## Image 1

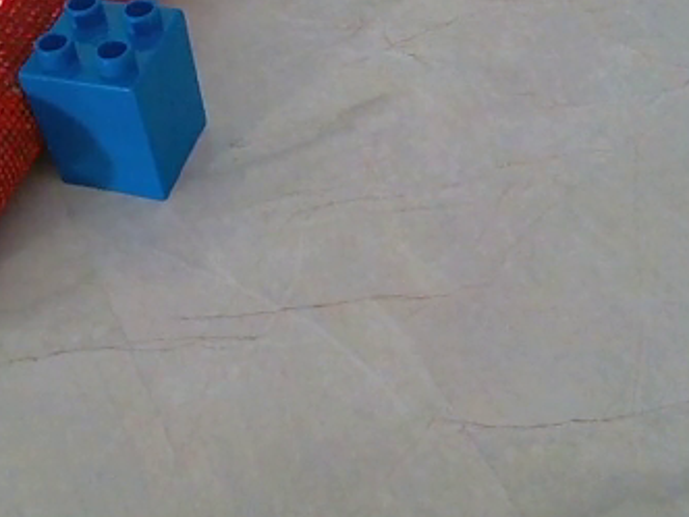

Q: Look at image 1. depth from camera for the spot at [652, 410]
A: The z-distance from the camera to the spot at [652, 410] is 172 millimeters.
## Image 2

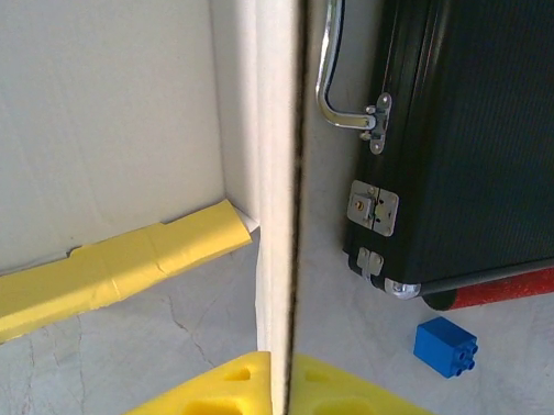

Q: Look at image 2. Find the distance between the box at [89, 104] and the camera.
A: From where the picture was taken, the box at [89, 104] is about 201 millimeters away.
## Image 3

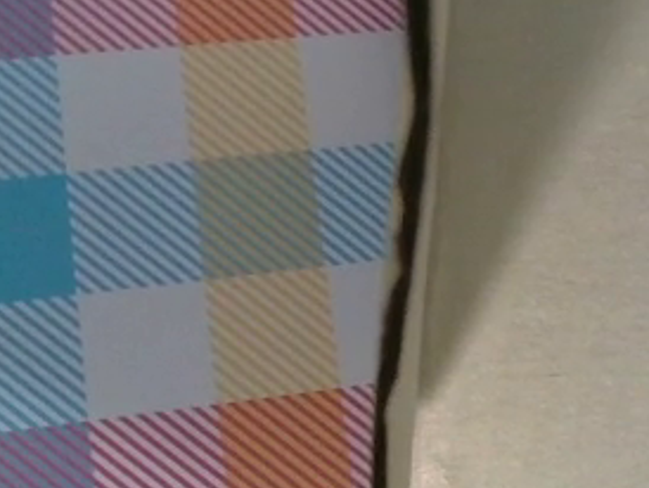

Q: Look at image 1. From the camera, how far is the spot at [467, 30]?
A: The spot at [467, 30] sits 250 millimeters from the camera.
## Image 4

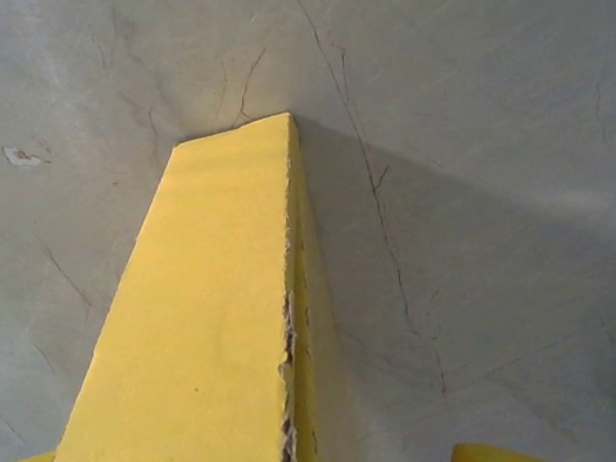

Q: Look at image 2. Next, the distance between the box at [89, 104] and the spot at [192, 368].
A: Taking depth into account, the box at [89, 104] and the spot at [192, 368] are 172 millimeters apart.
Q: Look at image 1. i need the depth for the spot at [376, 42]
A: The z-distance from the camera to the spot at [376, 42] is 248 millimeters.
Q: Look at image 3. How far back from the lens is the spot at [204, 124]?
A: The photo places the spot at [204, 124] at a depth of 680 millimeters.
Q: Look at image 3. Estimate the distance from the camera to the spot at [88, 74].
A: The camera's distance to the spot at [88, 74] comes out to 679 millimeters.
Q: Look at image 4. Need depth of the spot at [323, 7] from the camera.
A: The spot at [323, 7] sits 114 millimeters from the camera.
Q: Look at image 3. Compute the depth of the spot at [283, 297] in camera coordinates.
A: The range from the camera to the spot at [283, 297] is 664 millimeters.
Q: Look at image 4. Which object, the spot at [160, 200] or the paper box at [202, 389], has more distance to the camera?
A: Of the spot at [160, 200] and the paper box at [202, 389], the more distant from the viewpoint is the spot at [160, 200].
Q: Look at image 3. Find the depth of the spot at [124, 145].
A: Seen from the camera, the spot at [124, 145] lies at a depth of 673 millimeters.
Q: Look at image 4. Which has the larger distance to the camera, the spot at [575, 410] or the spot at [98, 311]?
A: Between the spot at [575, 410] and the spot at [98, 311], the object deeper in the scene is the spot at [575, 410].
